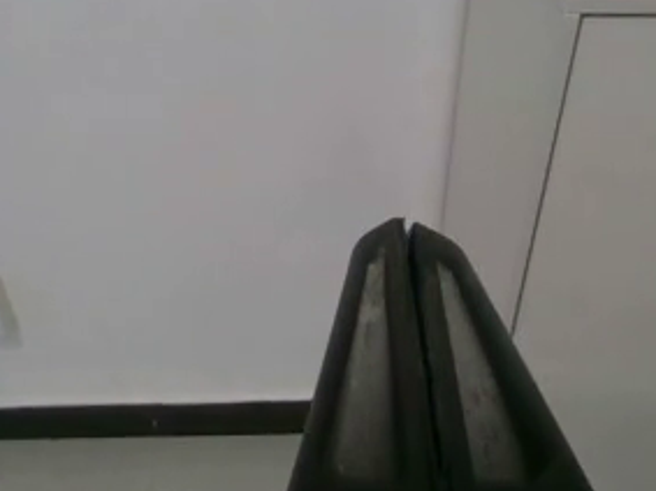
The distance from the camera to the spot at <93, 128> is 72.7 centimetres.
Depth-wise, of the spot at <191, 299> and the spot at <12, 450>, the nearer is the spot at <191, 299>.
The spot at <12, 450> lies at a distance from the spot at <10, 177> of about 43.5 centimetres.
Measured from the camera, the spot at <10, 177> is 75.8 centimetres away.
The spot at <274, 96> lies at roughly 70.9 centimetres from the camera.
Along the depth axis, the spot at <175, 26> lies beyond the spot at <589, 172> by 21.6 centimetres.
